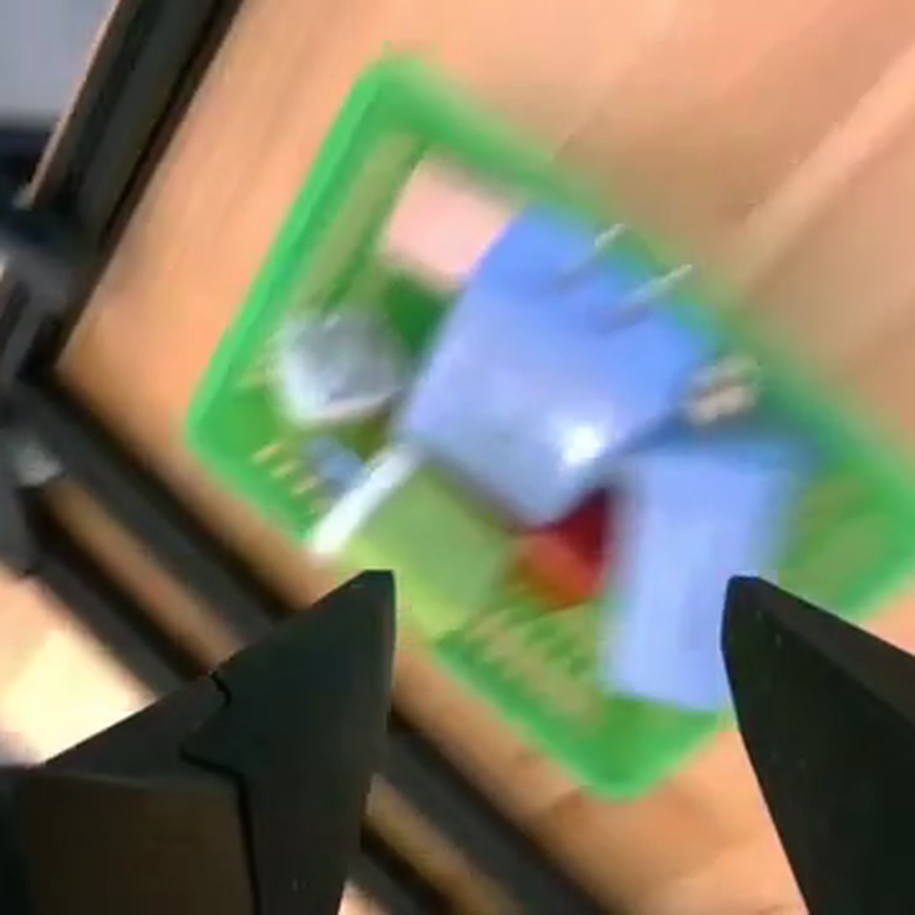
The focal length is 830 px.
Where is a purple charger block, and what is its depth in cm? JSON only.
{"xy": [707, 491], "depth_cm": 15.3}
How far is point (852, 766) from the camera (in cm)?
7.4
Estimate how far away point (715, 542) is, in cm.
15.6
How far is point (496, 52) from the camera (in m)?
0.212
